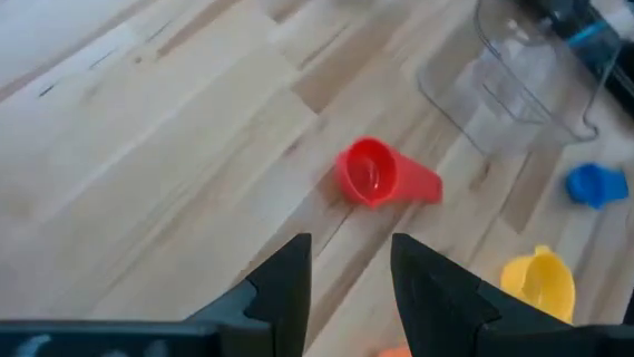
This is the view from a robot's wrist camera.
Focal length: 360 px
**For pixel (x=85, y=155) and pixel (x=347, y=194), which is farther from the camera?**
Pixel (x=347, y=194) is further.

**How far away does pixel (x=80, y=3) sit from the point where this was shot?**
I'd say 313 millimetres.

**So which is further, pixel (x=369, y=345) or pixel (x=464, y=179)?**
Pixel (x=464, y=179) is more distant.

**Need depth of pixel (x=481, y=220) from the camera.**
It's about 402 millimetres away.

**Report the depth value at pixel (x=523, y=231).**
That's 419 millimetres.

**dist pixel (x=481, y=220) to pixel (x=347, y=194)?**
Approximately 171 millimetres.

